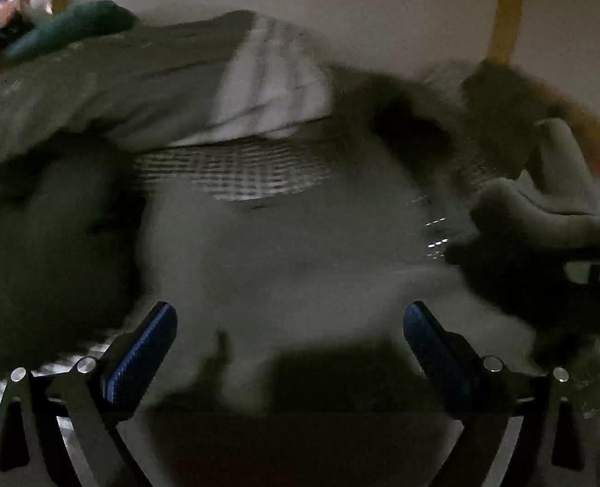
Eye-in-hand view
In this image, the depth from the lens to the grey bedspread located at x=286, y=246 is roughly 25.2 cm.
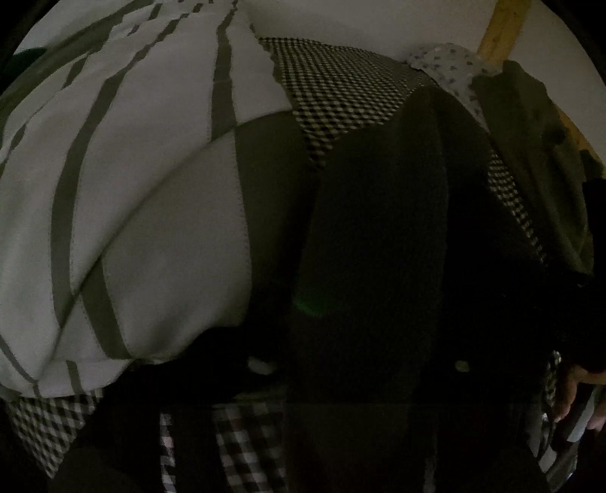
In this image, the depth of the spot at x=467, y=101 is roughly 34.7 cm.
